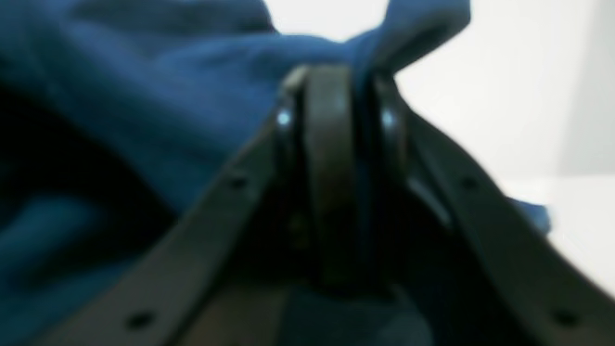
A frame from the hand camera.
farther object (the point at (22, 251) | the point at (522, 124)): point at (522, 124)
the point at (533, 143) depth value (millimeters): 301
closest between the point at (433, 111) and the point at (493, 211): point at (493, 211)
distance between the point at (493, 211) and the point at (552, 190) (millimeters): 256
viewer distance to the point at (552, 190) (millimeters): 297
the point at (503, 23) depth value (millimeters): 316
